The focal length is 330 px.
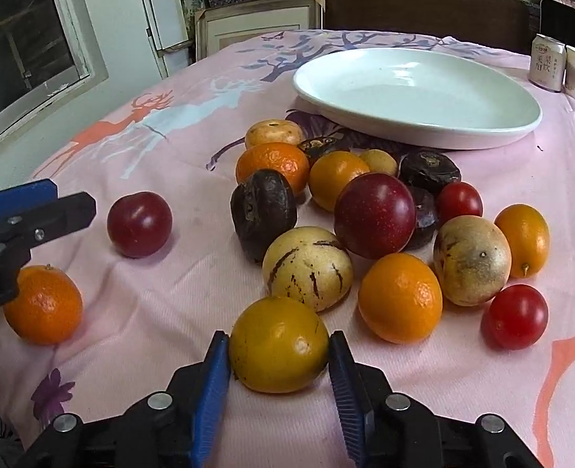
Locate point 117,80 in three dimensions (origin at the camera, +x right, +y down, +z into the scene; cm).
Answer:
(-73.2, -68.4, 116.7)

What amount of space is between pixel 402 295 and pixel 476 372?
0.05 m

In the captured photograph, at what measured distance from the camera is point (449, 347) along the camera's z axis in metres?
0.12

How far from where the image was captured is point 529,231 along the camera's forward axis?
0.13 m

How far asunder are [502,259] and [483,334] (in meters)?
0.04

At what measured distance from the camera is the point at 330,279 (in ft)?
0.44

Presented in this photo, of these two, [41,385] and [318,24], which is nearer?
[41,385]

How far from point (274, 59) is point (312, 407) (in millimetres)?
543

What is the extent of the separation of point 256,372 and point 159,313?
0.07 meters

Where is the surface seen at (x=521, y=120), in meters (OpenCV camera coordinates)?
(0.217, -0.110, 0.232)

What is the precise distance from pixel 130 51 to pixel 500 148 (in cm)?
148.2

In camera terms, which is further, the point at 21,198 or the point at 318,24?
the point at 318,24

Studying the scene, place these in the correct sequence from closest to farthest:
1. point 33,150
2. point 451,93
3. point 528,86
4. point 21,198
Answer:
point 21,198 < point 451,93 < point 528,86 < point 33,150

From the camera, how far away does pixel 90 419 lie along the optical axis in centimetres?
10.2

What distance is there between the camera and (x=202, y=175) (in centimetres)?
25.2

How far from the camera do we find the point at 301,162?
0.19m

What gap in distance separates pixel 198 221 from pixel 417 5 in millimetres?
1276

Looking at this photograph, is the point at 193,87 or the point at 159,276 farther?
the point at 193,87

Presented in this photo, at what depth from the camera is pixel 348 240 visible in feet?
0.46

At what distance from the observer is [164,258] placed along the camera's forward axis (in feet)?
0.61

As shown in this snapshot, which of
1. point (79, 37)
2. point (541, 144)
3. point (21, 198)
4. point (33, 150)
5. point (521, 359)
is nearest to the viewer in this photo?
point (521, 359)

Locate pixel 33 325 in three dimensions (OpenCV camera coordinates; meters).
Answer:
(-0.124, 0.042, 0.118)

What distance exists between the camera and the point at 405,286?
11.8cm
